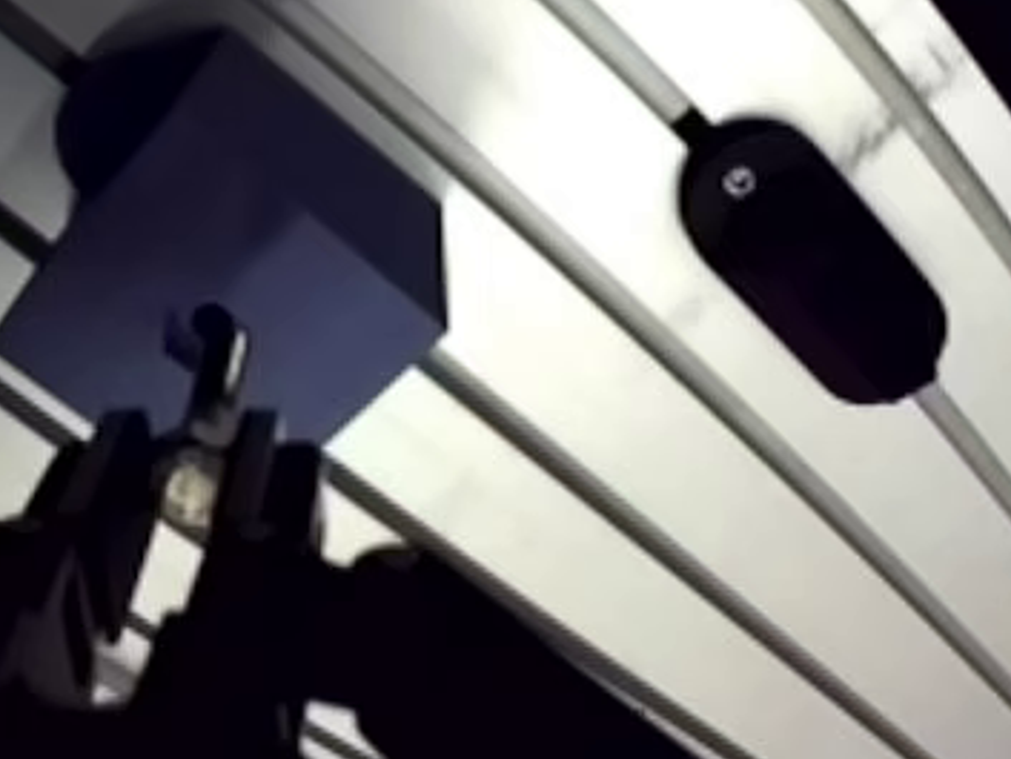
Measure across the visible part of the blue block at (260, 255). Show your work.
Physical size ≈ 8.0 cm
Endpoints: (82, 201), (446, 313)
Size in the image = √((446 − 82)² + (313 − 201)²) = 381 px
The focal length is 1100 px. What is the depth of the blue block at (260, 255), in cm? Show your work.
Depth = focal length × physical size / size in the image = 1100 × 8.0 / 381 = 23.1 cm
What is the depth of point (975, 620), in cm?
37.0
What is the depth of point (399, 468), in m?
0.34
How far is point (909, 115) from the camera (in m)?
0.28
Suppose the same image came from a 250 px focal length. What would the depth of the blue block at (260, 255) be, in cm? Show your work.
Depth = focal length × physical size / size in the image = 250 × 8.0 / 381 = 5.2 cm
